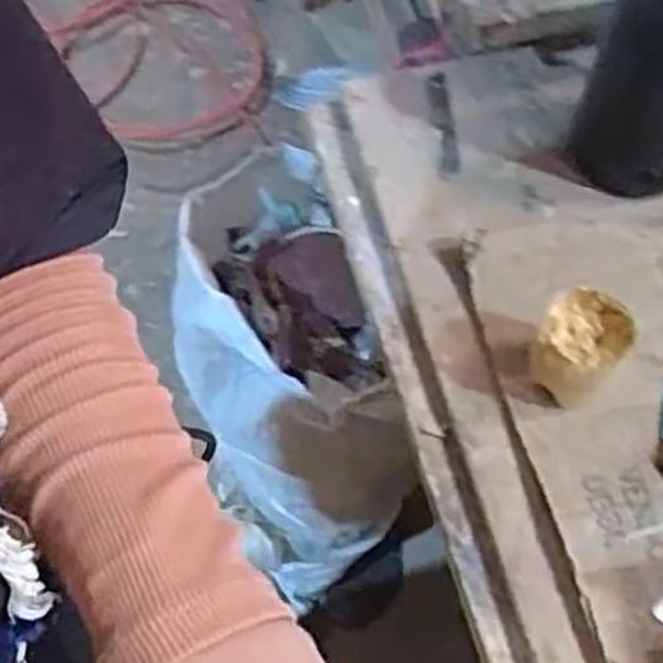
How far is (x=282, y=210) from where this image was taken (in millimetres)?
1010

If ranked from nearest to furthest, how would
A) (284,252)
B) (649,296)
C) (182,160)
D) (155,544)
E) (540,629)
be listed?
(155,544), (540,629), (649,296), (284,252), (182,160)

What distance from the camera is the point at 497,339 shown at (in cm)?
59.5

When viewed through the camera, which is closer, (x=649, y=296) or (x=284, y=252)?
(x=649, y=296)

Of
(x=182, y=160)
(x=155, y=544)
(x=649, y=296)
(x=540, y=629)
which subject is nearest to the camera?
(x=155, y=544)

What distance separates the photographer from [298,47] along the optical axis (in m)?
1.683

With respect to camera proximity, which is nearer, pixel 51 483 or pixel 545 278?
pixel 51 483

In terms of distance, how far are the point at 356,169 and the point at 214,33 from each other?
4.206 ft

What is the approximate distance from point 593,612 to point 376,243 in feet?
0.971

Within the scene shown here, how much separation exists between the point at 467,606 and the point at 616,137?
0.342m

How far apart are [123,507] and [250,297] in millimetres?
670

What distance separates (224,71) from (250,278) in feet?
3.125

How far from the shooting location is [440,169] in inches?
26.55

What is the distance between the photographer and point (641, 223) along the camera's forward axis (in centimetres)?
63.5

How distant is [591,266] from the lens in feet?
1.998

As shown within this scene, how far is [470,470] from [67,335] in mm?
330

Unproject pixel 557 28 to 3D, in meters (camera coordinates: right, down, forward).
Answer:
(0.161, -0.214, 0.642)

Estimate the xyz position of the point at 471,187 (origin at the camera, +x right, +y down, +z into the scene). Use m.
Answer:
(0.105, -0.107, 0.672)

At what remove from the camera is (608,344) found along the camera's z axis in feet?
1.797

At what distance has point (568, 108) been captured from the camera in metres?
0.677

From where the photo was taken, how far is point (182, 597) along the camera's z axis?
0.239m

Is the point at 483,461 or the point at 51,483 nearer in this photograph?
the point at 51,483

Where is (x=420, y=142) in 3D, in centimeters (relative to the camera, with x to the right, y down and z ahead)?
(6.8, -14.3, 69.0)
